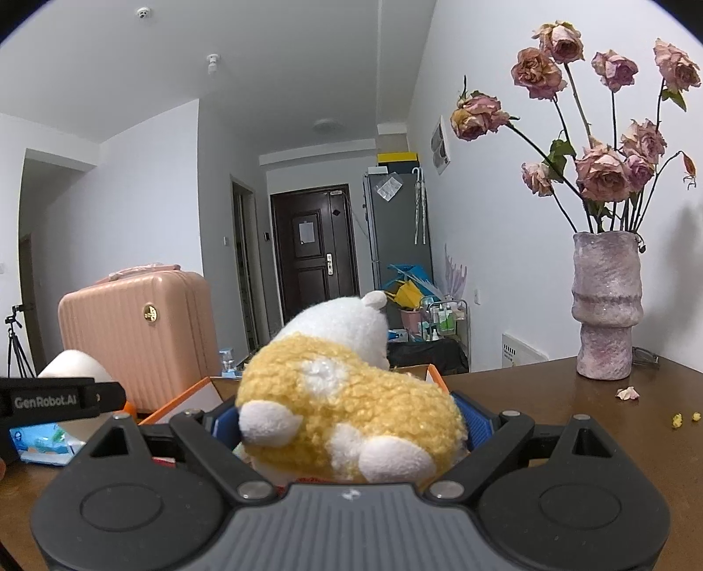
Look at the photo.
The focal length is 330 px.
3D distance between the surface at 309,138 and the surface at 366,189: 1.69 m
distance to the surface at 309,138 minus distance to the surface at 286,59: 1.86 m
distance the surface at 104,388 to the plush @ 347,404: 0.14 m
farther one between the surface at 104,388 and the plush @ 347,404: The surface at 104,388
